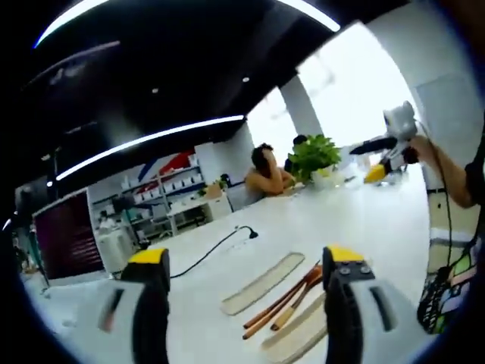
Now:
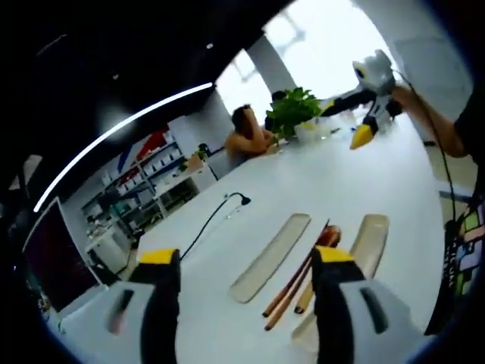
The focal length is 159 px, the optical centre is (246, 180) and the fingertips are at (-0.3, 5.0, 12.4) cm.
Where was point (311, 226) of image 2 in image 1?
[303, 264]
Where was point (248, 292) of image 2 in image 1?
[236, 308]
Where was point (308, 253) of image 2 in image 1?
[293, 286]
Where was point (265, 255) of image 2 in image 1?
[257, 282]
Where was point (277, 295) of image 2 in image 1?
[260, 313]
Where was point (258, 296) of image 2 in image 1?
[244, 312]
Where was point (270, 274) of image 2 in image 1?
[258, 297]
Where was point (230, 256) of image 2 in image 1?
[228, 279]
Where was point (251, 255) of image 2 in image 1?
[245, 280]
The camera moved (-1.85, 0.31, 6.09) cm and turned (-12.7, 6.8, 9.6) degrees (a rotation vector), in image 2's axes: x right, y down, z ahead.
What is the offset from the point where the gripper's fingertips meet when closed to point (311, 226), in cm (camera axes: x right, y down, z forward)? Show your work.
In image 1: (303, 264)
Lens distortion: too large to triangulate
Depth: about 31.1 cm
Right of the camera: about 14.1 cm
Down from the camera: about 9.9 cm
Offset = (right, down, depth) - fingertips = (14.1, 9.9, 31.1) - (-0.3, 5.0, 12.4) = (14.4, 4.9, 18.7) cm
Between the fingers? no
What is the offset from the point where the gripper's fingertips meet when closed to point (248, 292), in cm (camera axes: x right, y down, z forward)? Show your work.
In image 1: (236, 308)
Lens distortion: too large to triangulate
Depth: about 23.0 cm
Right of the camera: about 0.3 cm
Down from the camera: about 19.9 cm
Offset = (right, down, depth) - fingertips = (0.3, 19.9, 23.0) - (-0.3, 5.0, 12.4) = (0.6, 14.9, 10.6) cm
Between the fingers? no
